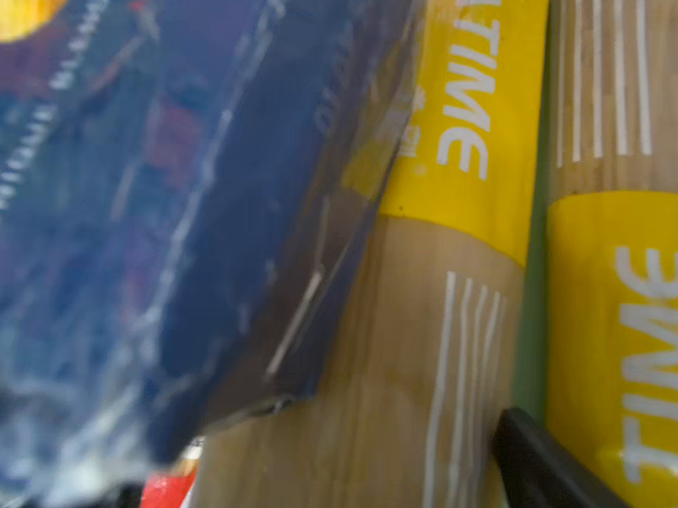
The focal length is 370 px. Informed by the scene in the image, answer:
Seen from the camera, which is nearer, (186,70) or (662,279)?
(186,70)

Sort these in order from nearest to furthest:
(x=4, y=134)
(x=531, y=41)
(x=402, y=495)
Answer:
(x=4, y=134), (x=402, y=495), (x=531, y=41)

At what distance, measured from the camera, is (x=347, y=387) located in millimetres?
90

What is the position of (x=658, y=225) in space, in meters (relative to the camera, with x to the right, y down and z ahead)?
(0.081, -0.007, 0.099)

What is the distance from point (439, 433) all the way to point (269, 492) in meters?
0.041

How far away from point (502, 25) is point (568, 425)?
11.0cm

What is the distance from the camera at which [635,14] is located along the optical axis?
116 millimetres

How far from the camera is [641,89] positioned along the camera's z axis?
112 millimetres

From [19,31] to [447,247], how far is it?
0.097 meters

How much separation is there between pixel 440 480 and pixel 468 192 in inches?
2.60

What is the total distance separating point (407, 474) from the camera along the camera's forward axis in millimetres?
89

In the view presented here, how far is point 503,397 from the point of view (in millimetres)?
104

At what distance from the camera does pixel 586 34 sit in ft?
0.406

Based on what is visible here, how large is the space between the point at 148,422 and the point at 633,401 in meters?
0.104

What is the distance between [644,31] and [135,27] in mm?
144

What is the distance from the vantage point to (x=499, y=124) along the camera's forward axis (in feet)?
0.355

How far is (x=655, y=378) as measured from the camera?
9.3cm

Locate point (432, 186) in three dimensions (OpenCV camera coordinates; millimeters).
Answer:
(25, -17, 100)

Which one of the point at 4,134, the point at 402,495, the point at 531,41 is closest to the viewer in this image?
the point at 4,134

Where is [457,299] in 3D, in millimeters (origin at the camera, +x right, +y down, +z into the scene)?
(30, 10, 98)

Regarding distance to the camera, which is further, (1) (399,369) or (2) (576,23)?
(2) (576,23)

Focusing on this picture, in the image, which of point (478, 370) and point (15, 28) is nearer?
point (15, 28)

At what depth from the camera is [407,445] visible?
90 mm
